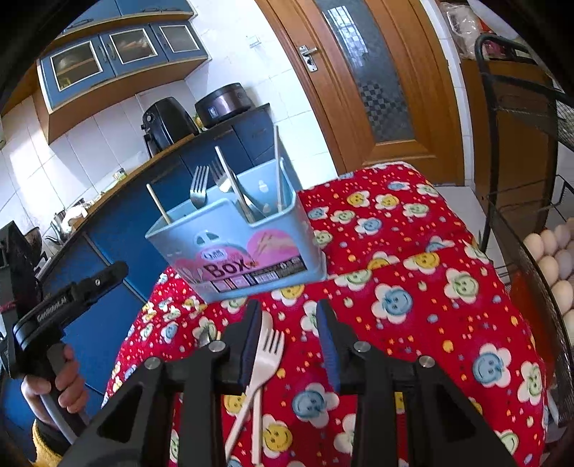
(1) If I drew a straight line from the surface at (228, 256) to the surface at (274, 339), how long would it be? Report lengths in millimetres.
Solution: It comes to 99 mm.
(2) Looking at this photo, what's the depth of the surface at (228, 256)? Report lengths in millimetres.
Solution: Roughly 231 mm from the viewpoint.
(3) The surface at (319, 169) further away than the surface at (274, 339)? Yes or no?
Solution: Yes
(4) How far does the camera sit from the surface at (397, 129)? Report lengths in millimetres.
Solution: It's 1036 mm away.
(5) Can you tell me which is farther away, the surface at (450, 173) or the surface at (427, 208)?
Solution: The surface at (450, 173) lies farther out.
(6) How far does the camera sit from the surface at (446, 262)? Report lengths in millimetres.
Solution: Around 181 mm.
